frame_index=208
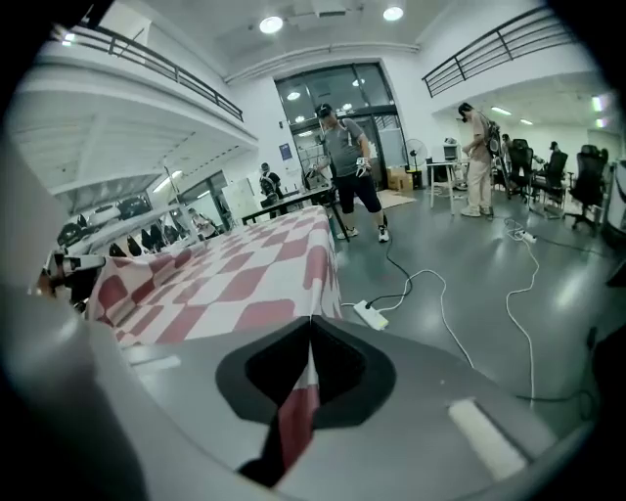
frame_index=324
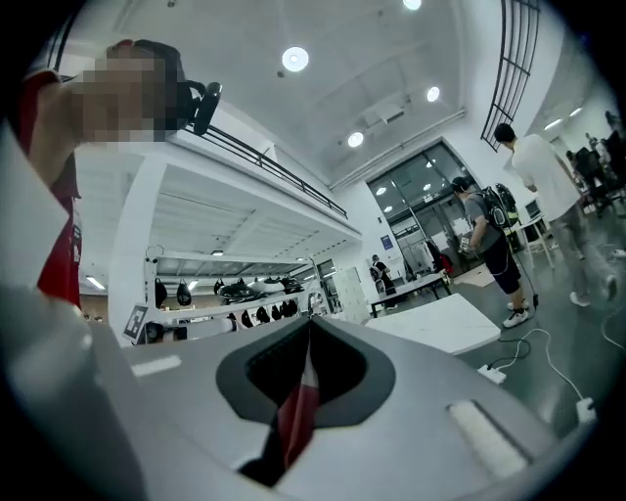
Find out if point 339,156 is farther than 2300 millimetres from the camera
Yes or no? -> Yes
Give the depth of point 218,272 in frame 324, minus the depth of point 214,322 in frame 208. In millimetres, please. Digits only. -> 1356
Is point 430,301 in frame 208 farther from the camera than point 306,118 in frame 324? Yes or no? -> No
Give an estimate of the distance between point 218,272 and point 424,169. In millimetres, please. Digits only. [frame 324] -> 6547
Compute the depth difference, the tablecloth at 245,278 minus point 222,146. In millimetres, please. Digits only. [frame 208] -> -2989
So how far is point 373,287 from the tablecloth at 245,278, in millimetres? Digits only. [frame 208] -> 1060
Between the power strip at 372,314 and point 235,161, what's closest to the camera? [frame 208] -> power strip at 372,314
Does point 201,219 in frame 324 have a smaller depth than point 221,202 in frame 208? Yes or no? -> Yes
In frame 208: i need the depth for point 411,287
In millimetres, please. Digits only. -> 950
